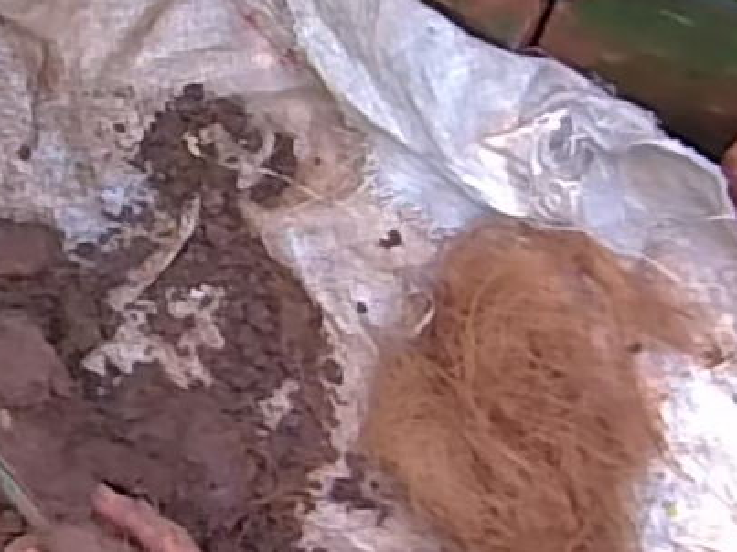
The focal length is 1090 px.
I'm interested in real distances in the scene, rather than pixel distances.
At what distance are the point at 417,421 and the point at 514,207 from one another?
149 mm

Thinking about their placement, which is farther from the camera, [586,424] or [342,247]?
[342,247]

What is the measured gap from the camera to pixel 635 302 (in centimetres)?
71.8

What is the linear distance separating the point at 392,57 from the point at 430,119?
0.048 meters

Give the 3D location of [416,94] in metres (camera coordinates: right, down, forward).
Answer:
(0.029, -0.115, 0.699)

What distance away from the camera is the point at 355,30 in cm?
71.6

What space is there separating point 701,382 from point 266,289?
275 millimetres

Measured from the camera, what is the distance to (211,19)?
2.537ft

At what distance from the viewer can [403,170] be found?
2.443 feet

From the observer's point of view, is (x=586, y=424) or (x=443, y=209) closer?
(x=586, y=424)

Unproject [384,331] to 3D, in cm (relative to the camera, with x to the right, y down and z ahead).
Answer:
(0.9, 3.5, 72.0)

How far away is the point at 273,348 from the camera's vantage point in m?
0.700

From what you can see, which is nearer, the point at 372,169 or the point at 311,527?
the point at 311,527

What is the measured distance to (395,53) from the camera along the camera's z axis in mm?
703

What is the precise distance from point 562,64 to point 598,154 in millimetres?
65

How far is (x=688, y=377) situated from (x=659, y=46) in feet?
0.685

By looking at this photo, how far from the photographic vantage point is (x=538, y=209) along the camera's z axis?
0.700 m

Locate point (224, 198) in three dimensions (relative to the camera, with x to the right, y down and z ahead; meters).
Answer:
(-0.096, -0.052, 0.726)

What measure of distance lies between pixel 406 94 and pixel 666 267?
8.06 inches

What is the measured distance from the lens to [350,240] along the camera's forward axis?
733 mm

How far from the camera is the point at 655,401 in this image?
72.3cm
